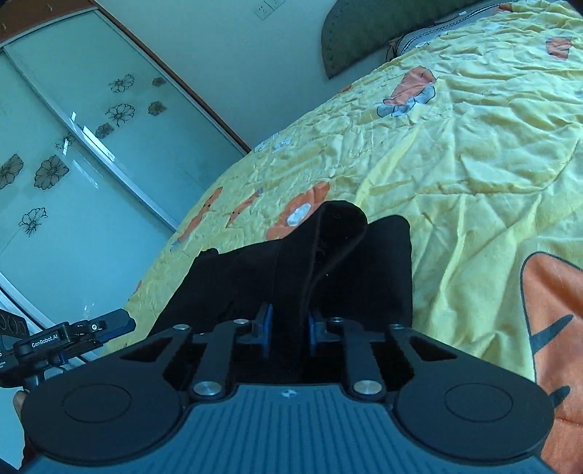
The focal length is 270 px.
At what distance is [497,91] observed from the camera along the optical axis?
0.569 ft

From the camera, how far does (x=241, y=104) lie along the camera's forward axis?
1506mm

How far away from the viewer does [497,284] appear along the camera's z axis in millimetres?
97

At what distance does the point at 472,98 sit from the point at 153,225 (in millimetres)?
1253

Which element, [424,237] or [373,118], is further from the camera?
[373,118]

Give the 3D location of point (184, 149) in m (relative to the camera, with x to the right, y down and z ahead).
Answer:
(-0.566, -0.520, 1.372)

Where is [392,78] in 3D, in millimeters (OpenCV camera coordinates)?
(206, -325, 436)

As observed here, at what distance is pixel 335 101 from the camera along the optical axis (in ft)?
1.93

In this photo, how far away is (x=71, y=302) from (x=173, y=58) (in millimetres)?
1516

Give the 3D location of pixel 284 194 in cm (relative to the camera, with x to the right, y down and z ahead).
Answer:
(-0.4, -6.8, 37.4)

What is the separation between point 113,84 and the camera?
3.578ft

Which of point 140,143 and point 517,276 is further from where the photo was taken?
point 140,143

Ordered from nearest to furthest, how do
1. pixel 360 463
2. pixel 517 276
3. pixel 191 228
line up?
pixel 360 463
pixel 517 276
pixel 191 228

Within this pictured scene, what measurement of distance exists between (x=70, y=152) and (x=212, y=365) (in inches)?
53.33

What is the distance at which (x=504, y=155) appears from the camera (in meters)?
0.14

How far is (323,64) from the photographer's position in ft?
3.92

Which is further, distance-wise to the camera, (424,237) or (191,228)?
(191,228)

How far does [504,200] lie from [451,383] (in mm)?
123

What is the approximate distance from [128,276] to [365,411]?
3.897 feet

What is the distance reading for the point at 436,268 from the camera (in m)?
0.13

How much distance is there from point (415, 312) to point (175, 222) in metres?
1.24

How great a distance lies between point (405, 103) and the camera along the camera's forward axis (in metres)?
0.30

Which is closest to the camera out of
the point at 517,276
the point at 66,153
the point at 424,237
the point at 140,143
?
the point at 517,276
